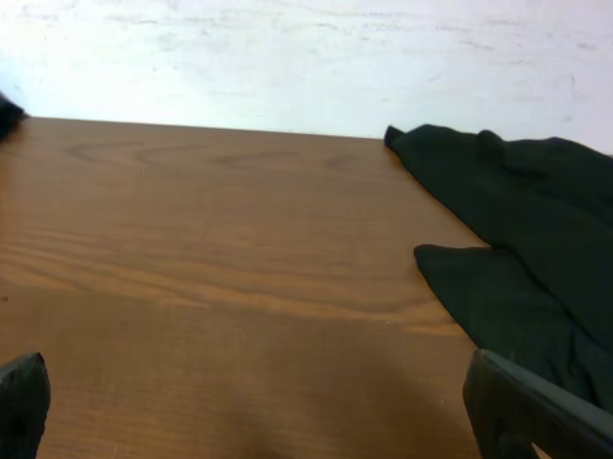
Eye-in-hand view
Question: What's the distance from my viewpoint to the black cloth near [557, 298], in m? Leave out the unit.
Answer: 0.324

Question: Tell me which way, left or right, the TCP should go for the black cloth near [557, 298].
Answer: right

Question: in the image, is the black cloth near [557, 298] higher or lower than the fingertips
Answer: higher

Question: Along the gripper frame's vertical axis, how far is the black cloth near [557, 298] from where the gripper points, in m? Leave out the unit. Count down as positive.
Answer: 0.110

